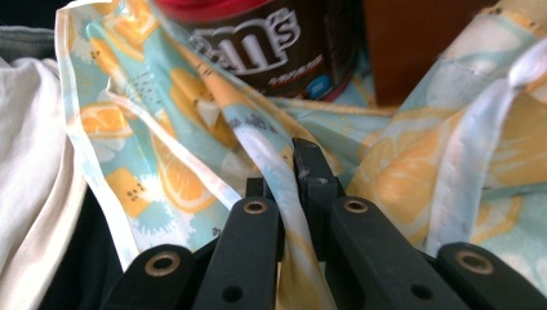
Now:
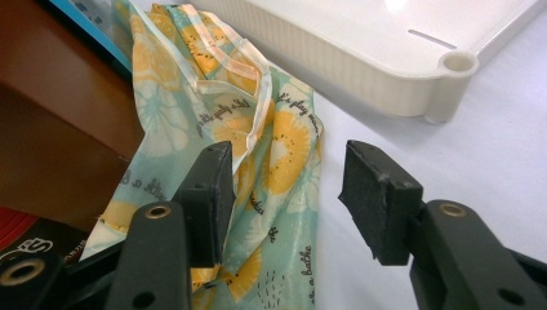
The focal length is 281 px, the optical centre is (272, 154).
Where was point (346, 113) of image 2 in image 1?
out of view
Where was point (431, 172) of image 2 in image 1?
out of view
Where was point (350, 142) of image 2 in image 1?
on the gripper
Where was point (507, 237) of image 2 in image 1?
out of view
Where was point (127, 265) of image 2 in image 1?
on the gripper
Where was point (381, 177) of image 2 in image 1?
on the gripper
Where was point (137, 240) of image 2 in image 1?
on the gripper
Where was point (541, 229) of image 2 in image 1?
out of view
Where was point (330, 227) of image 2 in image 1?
out of view
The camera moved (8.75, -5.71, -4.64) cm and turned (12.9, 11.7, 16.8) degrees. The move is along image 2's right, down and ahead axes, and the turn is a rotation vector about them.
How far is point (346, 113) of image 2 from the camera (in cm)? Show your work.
Match in image 1: out of view, so can't triangulate
Estimated depth ~ 18.2 cm
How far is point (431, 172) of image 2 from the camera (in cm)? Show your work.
Match in image 1: out of view, so can't triangulate
Estimated depth ~ 14.7 cm
